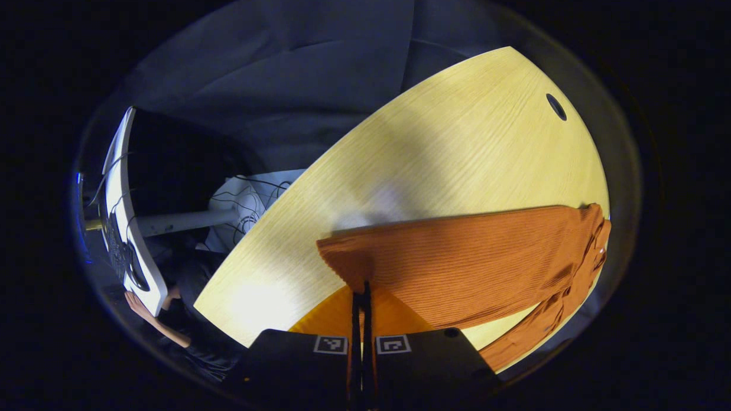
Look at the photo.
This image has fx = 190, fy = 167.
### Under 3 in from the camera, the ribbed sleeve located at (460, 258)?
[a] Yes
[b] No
b

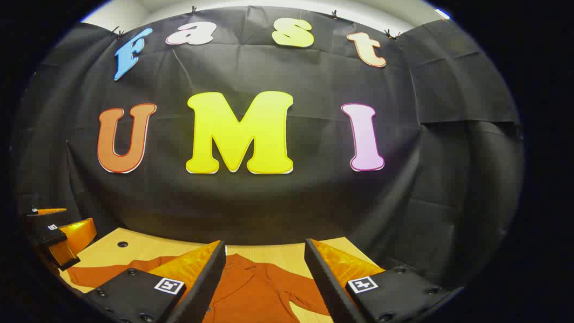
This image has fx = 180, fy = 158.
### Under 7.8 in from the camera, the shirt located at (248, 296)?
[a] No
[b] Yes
a

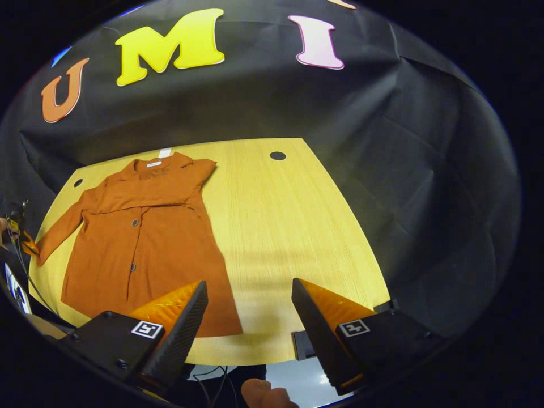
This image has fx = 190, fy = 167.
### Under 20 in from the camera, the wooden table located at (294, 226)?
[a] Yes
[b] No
a

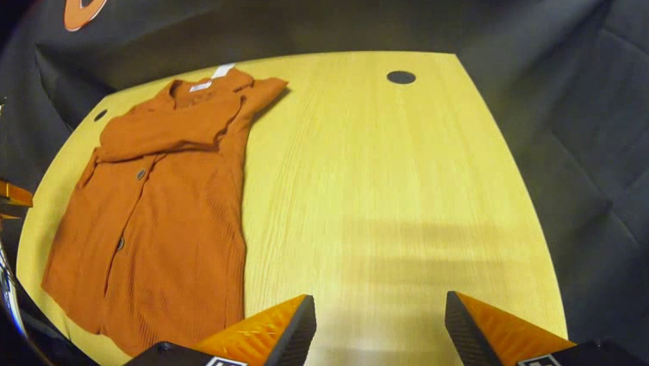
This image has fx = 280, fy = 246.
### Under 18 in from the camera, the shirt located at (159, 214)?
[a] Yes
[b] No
a

